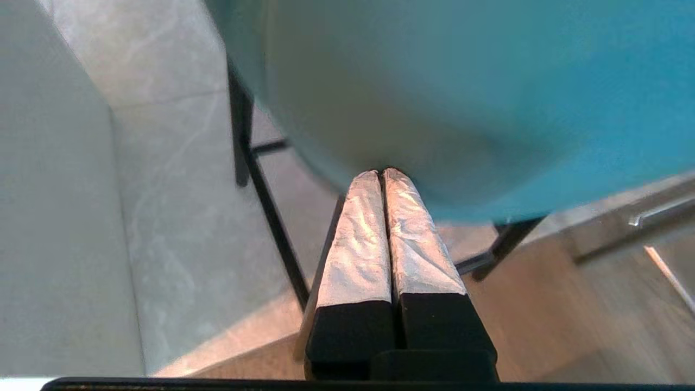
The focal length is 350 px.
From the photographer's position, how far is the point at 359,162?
143 millimetres

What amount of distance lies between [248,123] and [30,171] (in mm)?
285

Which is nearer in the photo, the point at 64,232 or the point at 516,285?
the point at 64,232

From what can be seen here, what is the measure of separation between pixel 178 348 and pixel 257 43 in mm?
638

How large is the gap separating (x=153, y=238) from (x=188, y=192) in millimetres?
120

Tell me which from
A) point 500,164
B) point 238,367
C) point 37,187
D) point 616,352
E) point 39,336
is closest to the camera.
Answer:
point 500,164

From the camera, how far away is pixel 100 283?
0.524 m

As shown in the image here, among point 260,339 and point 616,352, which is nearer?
point 260,339

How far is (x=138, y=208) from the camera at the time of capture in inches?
28.86

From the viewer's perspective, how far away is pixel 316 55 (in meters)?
0.123

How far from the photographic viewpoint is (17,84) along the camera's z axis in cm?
45.0

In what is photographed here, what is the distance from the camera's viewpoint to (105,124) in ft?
2.540

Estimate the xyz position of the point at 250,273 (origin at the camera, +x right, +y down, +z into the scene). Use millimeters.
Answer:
(-195, 145, 706)

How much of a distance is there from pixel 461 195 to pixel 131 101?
95.6cm

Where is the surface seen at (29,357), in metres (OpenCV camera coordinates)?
(-0.302, 0.148, 0.333)

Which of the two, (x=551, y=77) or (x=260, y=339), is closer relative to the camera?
(x=551, y=77)

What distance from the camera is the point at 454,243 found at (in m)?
0.812

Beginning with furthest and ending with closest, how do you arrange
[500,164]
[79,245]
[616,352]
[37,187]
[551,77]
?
[616,352] > [79,245] > [37,187] > [500,164] > [551,77]

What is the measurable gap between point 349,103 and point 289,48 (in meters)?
0.031

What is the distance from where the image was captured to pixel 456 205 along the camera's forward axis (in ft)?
0.450

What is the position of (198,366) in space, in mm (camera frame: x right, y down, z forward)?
(-262, 291, 616)

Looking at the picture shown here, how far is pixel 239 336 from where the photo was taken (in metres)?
0.649

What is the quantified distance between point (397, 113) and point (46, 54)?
0.707 m
